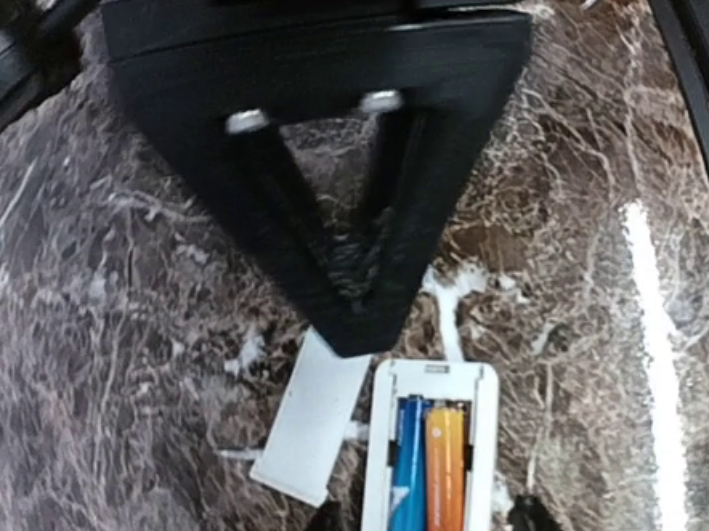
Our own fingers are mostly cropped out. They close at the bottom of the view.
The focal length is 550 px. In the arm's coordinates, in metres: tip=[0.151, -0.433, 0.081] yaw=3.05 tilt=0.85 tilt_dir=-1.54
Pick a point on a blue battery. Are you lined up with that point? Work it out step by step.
Blue battery: pixel (408, 523)
Where the gripper would land, going straight down: (454, 503)
Gap right in the image ≈ -0.012 m
Gap up in the image ≈ -0.006 m
Image right, in the arm's axes = (cos(yaw), sin(yaw)) = (cos(3.05), sin(3.05)) = (-0.996, 0.091)
Image up, in the arm's axes = (-sin(yaw), cos(yaw)) = (-0.091, -0.996)
Move = gap right × image right + gap up × image up = -0.012 × (-0.996, 0.091) + (-0.006) × (-0.091, -0.996) = (0.012, 0.005) m
Target = tip + move = (0.151, -0.433) + (0.012, 0.005) = (0.163, -0.428) m
Distance to move = √(0.012² + 0.005²) = 0.013 m
Lined up (within 0.02 m)? 0.013 < 0.02, so yes
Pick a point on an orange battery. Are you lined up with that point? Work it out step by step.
Orange battery: pixel (443, 421)
Where the gripper would land, going straight down: (454, 503)
Gap right in the image ≈ -0.002 m
Gap up in the image ≈ 0.023 m
Image right, in the arm's axes = (cos(yaw), sin(yaw)) = (cos(3.05), sin(3.05)) = (-0.996, 0.091)
Image up, in the arm's axes = (-sin(yaw), cos(yaw)) = (-0.091, -0.996)
Move = gap right × image right + gap up × image up = -0.002 × (-0.996, 0.091) + 0.023 × (-0.091, -0.996) = (0.000, -0.023) m
Target = tip + move = (0.151, -0.433) + (0.000, -0.023) = (0.151, -0.456) m
Distance to move = √(0.000² + (-0.023)²) = 0.023 m
Lined up (within 0.02 m)? 0.023 ≥ 0.02, so no
